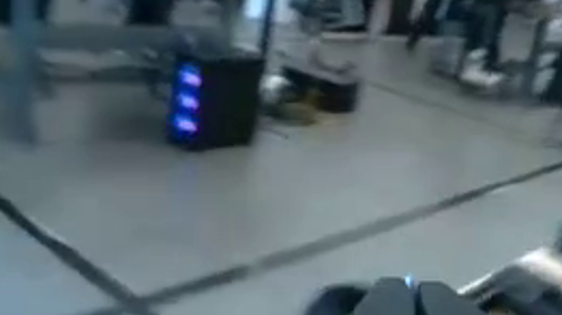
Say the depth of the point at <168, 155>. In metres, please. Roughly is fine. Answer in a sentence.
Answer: The depth of the point at <168, 155> is 3.55 metres.
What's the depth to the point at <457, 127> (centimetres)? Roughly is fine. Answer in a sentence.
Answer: The camera sees the point at <457, 127> at a depth of 481 centimetres.
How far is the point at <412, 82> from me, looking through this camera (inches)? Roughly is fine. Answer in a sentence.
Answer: The point at <412, 82> sits 214 inches from the camera.
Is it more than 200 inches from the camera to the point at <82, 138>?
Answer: nope
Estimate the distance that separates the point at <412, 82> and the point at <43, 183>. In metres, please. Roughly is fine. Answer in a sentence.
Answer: The segment joining the point at <412, 82> and the point at <43, 183> has a length of 3.26 metres.
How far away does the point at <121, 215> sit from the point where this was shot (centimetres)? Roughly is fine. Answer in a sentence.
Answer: The z-distance from the camera to the point at <121, 215> is 281 centimetres.
